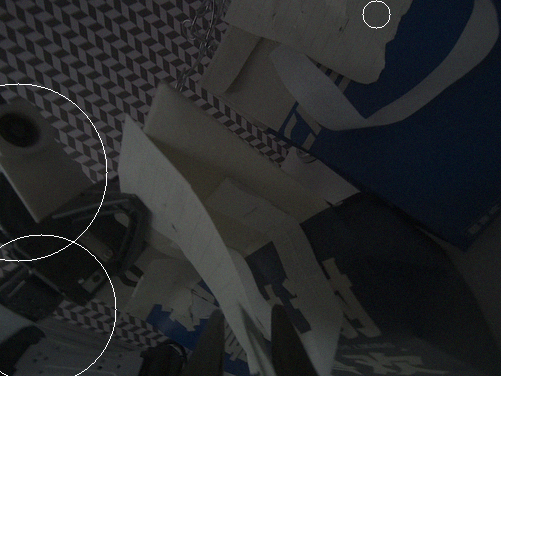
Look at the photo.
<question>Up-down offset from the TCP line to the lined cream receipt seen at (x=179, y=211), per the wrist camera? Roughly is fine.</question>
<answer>up by 3 centimeters</answer>
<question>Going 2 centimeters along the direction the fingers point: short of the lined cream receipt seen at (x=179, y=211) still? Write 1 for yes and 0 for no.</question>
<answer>1</answer>
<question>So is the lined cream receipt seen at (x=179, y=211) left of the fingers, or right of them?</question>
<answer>left</answer>
